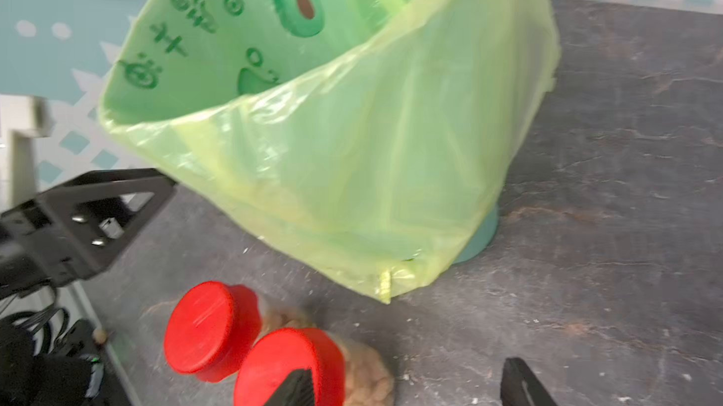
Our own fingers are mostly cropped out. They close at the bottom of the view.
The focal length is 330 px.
Moving straight along its axis, the tool tip reaches the level of the red lid at pixel (210,314) after 129 mm.
The red lid at pixel (210,314) lies to the gripper's left.
